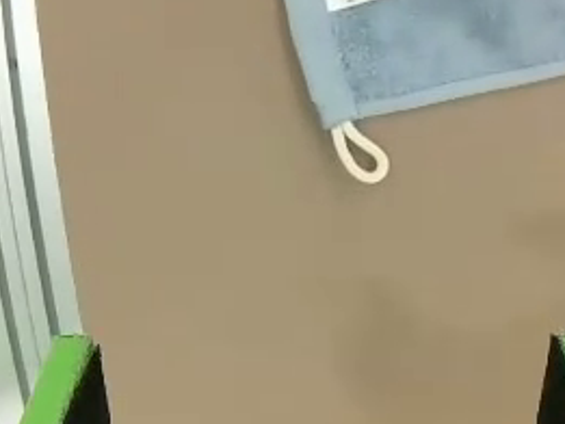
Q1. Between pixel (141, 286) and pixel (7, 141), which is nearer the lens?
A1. pixel (141, 286)

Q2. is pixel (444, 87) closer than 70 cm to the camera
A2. yes

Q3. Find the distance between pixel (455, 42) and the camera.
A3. 36.0 cm

